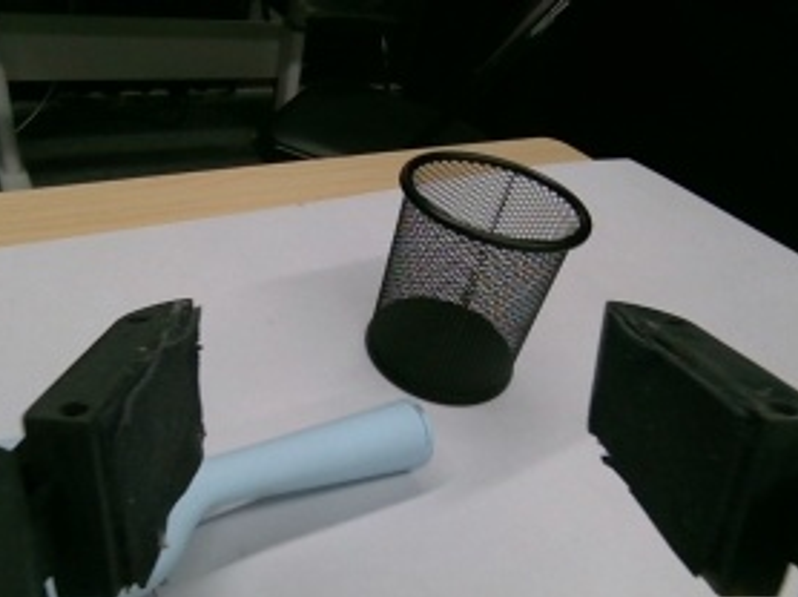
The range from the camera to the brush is two hundred forty-six millimetres.
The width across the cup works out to seventy-four millimetres.
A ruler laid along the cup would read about one hundred twenty-eight millimetres.
